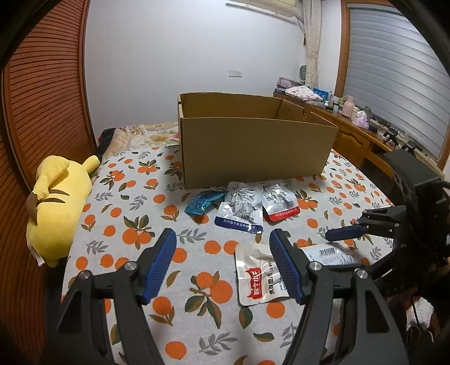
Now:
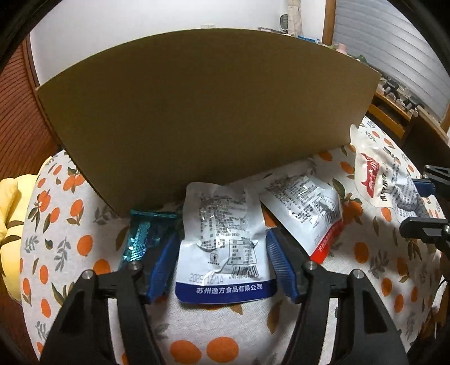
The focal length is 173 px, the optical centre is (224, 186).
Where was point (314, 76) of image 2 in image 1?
[284, 135]
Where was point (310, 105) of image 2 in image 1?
[284, 148]
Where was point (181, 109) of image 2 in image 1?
[231, 144]
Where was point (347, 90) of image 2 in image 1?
[307, 140]
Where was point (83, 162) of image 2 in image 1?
[187, 153]
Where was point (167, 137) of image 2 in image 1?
[223, 153]
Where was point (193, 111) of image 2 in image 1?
[234, 145]
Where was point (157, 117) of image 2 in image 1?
[222, 145]
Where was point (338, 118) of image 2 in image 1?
[304, 156]
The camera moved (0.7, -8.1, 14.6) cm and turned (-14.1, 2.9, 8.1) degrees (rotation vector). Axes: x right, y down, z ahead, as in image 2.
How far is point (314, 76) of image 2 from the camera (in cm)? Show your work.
Match in image 1: (284, 135)
Lens distortion: too large to triangulate
Estimated depth ≈ 8.9 cm
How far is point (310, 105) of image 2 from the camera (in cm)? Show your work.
Match in image 1: (284, 148)
Lens distortion: too large to triangulate
Estimated depth ≈ 11.2 cm
